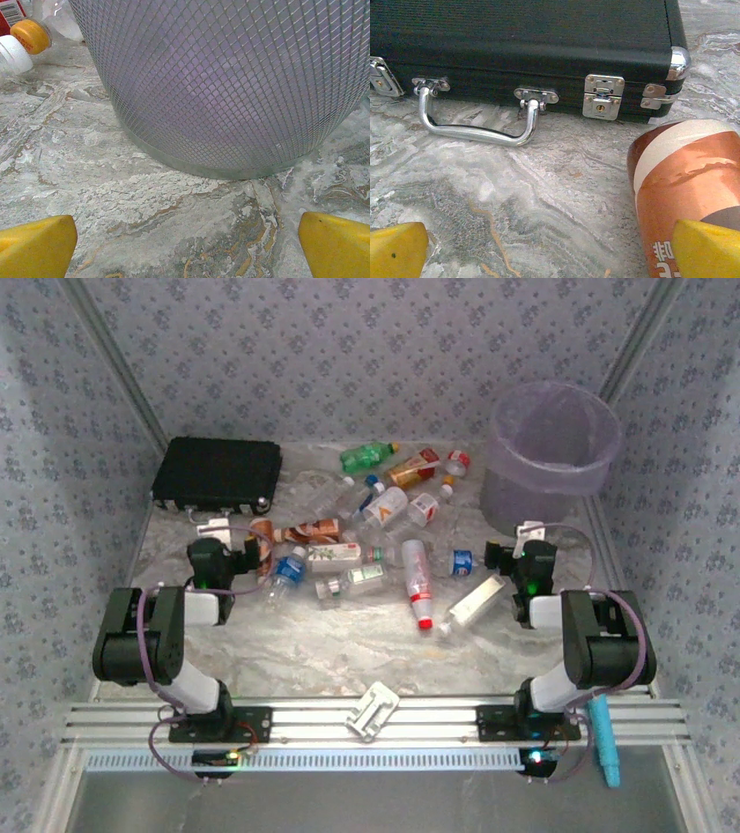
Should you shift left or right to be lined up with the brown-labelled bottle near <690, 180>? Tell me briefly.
Easy: right.
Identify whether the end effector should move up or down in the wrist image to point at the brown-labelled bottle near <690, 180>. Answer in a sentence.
Move up in the image.
